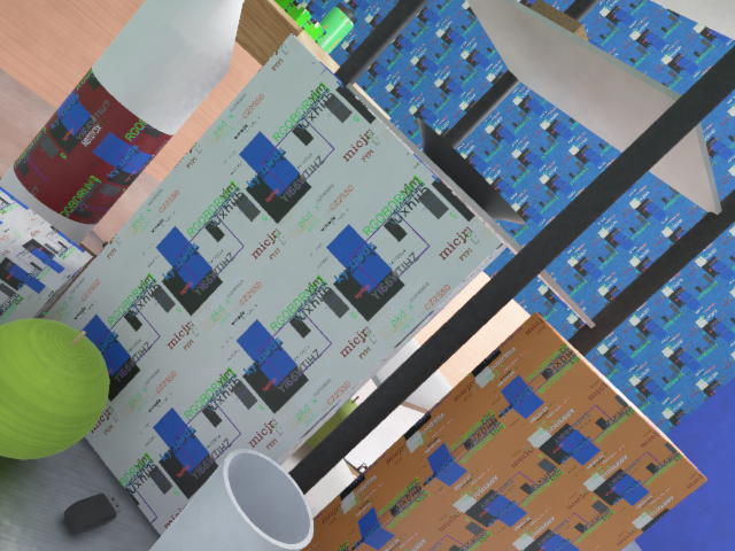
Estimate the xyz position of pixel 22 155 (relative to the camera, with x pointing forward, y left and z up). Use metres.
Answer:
(0.555, 0.309, 0.107)

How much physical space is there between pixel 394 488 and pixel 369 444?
1.193ft

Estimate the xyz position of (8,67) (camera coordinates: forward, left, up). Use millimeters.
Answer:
(829, 480, 279)

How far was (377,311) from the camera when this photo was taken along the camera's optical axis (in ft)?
1.236

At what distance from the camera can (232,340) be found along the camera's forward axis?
40.2cm

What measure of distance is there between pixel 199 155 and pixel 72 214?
217 mm

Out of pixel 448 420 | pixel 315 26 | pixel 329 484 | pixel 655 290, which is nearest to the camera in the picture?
pixel 448 420

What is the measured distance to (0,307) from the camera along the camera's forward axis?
0.418 meters

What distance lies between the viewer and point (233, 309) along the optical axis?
0.402m

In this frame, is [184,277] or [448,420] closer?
[184,277]

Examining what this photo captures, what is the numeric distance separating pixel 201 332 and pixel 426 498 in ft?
0.625

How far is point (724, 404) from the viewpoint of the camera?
1668 mm

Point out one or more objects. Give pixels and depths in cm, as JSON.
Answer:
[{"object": "plug", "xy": [93, 512], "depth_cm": 37.6}, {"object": "plate", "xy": [465, 176], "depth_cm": 56.1}, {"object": "box", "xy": [265, 281], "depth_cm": 39.6}]

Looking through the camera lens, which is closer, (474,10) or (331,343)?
(331,343)

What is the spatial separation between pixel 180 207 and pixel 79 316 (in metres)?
0.108

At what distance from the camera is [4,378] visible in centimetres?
33.6

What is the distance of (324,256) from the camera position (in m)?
0.386

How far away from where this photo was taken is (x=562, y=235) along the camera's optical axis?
434 millimetres
